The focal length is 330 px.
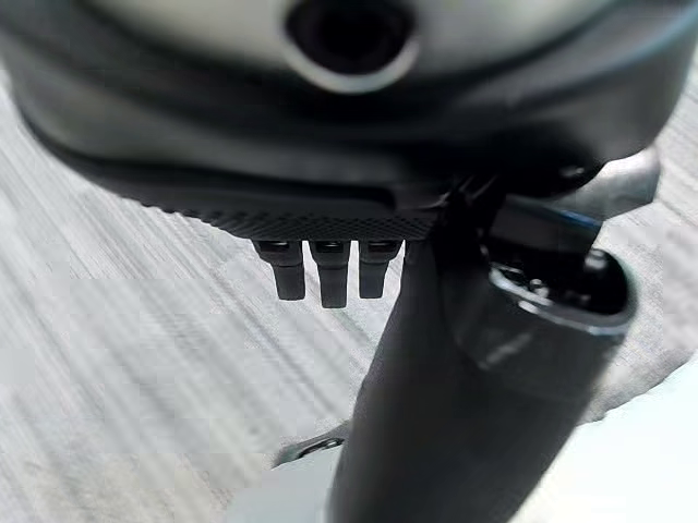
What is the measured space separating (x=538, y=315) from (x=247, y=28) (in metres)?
0.065

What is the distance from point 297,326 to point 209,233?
209 millimetres

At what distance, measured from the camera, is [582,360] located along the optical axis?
0.215 feet

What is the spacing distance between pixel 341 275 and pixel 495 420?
0.317 ft

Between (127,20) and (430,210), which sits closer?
(127,20)

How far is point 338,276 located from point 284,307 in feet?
1.182

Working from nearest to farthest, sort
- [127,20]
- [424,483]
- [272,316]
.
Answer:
[127,20] → [424,483] → [272,316]

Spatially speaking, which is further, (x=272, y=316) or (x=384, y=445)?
(x=272, y=316)

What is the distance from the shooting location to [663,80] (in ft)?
0.166

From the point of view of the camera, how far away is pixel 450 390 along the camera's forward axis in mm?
78

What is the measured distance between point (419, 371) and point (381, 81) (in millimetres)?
64

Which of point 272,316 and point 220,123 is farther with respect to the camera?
point 272,316

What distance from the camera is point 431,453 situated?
88 mm

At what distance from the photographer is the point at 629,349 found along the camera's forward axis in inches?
19.29

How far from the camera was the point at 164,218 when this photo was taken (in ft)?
1.768

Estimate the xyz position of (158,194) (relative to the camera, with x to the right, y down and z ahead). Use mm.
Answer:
(-39, -15, 63)

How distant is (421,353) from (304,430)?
433 millimetres

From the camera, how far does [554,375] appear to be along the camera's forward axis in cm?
6.8

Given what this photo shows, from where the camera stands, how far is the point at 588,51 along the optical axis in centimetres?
4.5

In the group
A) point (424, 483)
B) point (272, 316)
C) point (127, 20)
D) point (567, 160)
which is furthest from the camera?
point (272, 316)

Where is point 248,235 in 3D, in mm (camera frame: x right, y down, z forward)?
(-33, -11, 92)

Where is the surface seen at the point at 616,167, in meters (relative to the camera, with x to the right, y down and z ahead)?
(0.048, -0.021, 0.064)

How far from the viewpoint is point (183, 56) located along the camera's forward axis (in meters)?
0.044
